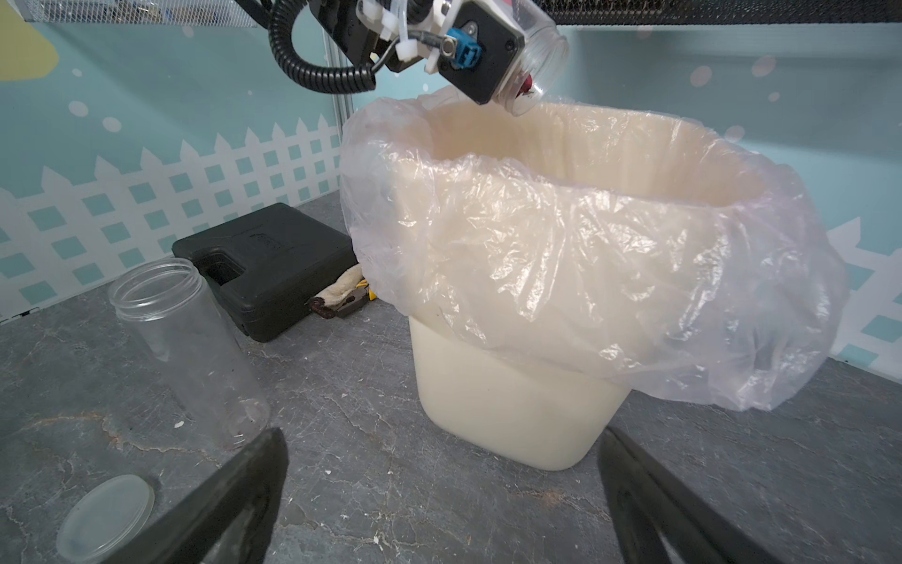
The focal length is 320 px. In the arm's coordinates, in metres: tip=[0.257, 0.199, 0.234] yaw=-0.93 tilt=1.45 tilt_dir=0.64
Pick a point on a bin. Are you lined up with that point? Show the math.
Bin: at (513, 416)
Going straight down, the gripper lands: below the image
Error right in the image ~ 0.056 m
Error up in the image ~ 0.104 m
Image right, in the arm's axes = (cos(yaw), sin(yaw)) = (cos(-0.93), sin(-0.93)) = (0.598, -0.802)
Image up, in the arm's axes = (-sin(yaw), cos(yaw)) = (0.802, 0.598)
Move = error right * image right + error up * image up = 0.056 * (0.598, -0.802) + 0.104 * (0.802, 0.598) = (0.117, 0.017) m
New position = tip + move = (0.257, 0.199) + (0.117, 0.017) = (0.374, 0.216) m
Length of the move = sqrt(0.117**2 + 0.017**2) = 0.118 m
Lined up (within 0.02 m)? 0.118 >= 0.02, so no
